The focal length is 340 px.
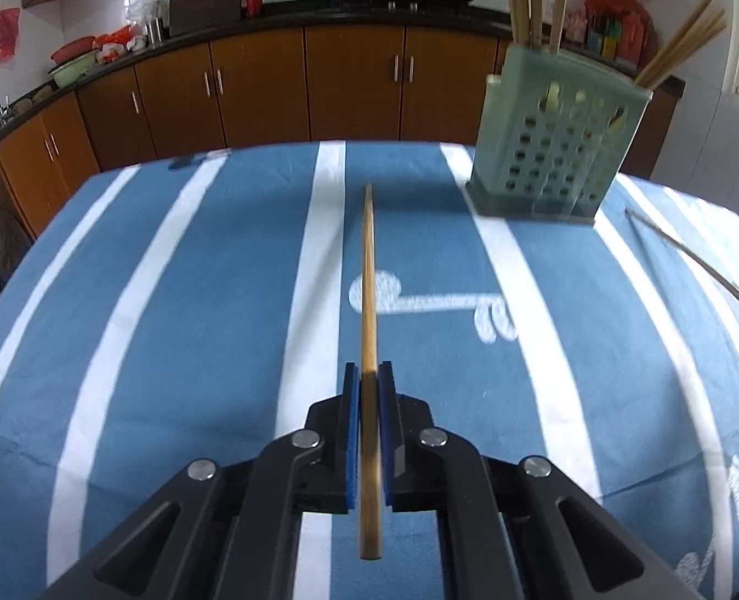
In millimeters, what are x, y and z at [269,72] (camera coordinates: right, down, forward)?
(-389, -881, 1048)

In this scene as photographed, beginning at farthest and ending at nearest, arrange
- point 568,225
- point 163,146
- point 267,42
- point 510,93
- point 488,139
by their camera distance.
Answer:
point 163,146 > point 267,42 > point 568,225 > point 488,139 > point 510,93

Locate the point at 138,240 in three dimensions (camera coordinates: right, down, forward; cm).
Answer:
(-19.6, -4.9, 23.5)

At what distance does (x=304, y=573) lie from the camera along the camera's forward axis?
103 mm

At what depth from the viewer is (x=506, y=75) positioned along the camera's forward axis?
0.583ft

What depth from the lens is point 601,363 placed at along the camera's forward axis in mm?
170

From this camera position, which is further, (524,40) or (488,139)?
(488,139)

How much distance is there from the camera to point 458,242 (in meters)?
0.238

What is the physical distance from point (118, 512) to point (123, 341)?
0.108 m

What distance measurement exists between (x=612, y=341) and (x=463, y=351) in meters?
0.110

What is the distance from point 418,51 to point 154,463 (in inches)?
54.79

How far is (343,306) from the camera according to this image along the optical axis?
0.197 meters

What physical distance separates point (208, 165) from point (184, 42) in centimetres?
117.3

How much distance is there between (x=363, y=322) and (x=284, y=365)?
2.10 inches

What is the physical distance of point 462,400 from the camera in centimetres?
15.9

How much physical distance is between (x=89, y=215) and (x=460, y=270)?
0.376 m

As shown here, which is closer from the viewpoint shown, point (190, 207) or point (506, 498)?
point (506, 498)

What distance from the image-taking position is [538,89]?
0.562 feet

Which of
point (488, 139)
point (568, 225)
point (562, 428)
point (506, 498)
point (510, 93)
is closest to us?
point (506, 498)

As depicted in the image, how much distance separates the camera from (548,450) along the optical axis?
13.9 cm

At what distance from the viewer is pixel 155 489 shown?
11.9 cm

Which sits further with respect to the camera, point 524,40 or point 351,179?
point 351,179

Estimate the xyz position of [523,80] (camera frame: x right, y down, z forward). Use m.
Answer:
(0.100, -0.142, 0.168)
